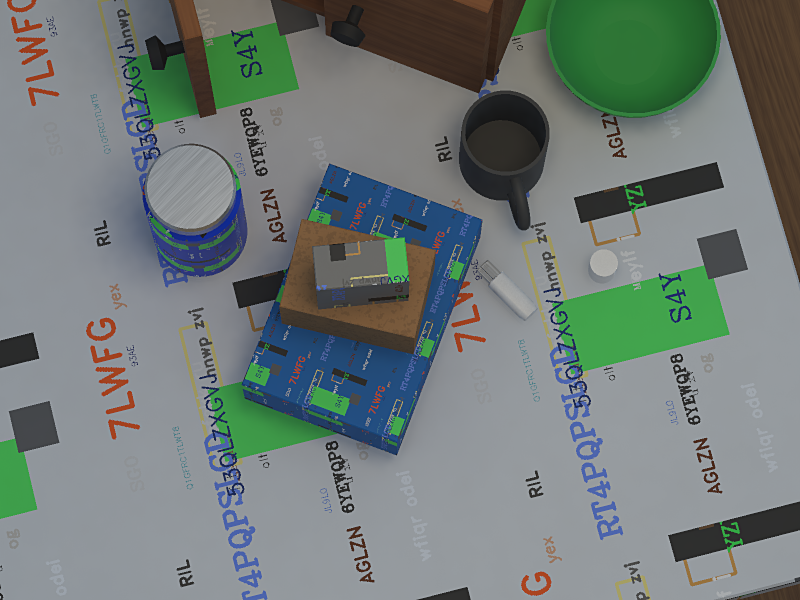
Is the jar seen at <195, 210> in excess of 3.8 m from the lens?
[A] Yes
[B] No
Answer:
[B] No
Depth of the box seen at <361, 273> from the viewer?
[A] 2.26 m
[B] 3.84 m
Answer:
[A] 2.26 m
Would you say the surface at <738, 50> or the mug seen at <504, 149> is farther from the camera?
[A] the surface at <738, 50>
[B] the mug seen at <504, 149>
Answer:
[A] the surface at <738, 50>
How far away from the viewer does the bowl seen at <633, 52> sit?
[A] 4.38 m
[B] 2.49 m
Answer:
[B] 2.49 m
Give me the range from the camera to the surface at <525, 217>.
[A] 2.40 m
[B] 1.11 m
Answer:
[A] 2.40 m
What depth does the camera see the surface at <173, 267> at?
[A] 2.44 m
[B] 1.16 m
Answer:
[A] 2.44 m
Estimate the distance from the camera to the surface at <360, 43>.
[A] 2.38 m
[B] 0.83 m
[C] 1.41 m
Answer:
[A] 2.38 m
